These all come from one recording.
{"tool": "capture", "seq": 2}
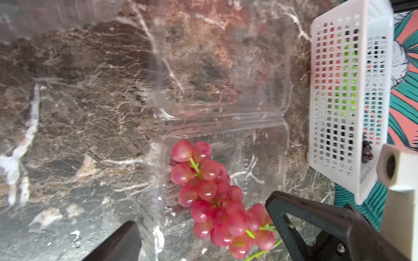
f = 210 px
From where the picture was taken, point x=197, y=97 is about 23.1 centimeters away.
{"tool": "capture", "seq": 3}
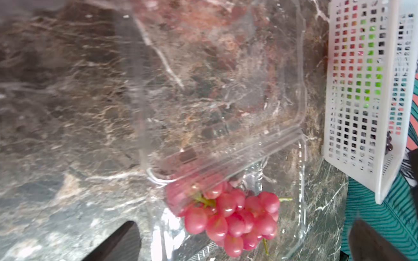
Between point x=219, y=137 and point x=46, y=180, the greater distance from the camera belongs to point x=219, y=137.
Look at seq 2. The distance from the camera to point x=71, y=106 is 16.5 centimeters.
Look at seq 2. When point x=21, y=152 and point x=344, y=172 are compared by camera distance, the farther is point x=344, y=172.
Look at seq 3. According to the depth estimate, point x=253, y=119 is 24.9 centimeters from the camera.
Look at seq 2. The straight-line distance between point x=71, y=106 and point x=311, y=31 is 39.0 centimeters.
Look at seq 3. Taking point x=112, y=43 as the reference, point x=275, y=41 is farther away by 10.3 centimeters.
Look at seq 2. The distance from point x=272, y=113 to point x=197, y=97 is 14.4 centimeters.
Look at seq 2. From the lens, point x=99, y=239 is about 19.1 centimeters away.
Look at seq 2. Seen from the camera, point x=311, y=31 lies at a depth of 37.0 centimeters.
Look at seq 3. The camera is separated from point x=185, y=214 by 18.1 centimeters.
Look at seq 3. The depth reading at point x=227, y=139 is 22.9 centimeters.
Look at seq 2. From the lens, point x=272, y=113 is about 32.4 centimeters away.
